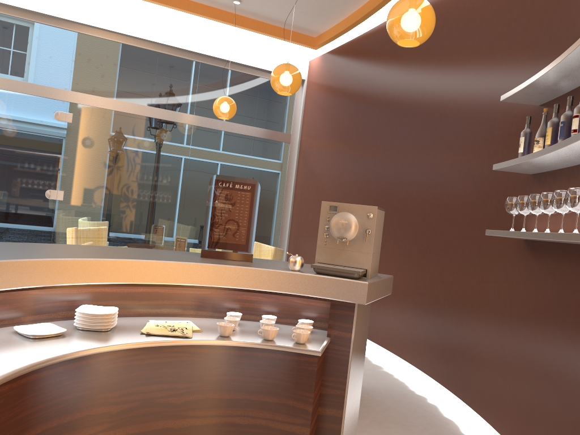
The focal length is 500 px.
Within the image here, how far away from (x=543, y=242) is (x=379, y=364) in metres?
2.47

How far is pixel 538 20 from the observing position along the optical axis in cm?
336

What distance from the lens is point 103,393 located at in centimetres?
179

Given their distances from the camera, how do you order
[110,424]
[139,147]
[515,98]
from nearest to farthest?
[110,424] < [515,98] < [139,147]

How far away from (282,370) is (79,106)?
219 inches

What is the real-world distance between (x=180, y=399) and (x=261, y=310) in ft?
2.00

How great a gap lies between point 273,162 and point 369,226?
5.47 meters

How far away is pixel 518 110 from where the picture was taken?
11.5ft

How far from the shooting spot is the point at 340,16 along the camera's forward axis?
6.47 metres

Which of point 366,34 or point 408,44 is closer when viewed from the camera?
point 408,44

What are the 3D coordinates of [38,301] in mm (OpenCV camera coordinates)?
(-982, 328, 1960)

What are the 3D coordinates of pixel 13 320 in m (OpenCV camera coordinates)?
(-1.04, 0.39, 1.89)

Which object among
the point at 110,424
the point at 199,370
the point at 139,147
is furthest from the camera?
the point at 139,147

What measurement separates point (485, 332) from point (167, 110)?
201 inches

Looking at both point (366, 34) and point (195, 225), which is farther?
point (195, 225)

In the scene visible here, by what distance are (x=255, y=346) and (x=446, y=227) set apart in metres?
2.83

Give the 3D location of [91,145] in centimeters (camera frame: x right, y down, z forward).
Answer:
(-259, -94, 656)

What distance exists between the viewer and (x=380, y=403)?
3.87 m

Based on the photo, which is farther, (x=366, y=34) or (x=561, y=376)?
(x=366, y=34)

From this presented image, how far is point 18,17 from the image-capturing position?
6119mm

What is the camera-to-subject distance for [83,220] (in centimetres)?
656

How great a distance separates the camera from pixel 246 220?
98.9 inches

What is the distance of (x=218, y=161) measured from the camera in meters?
7.32
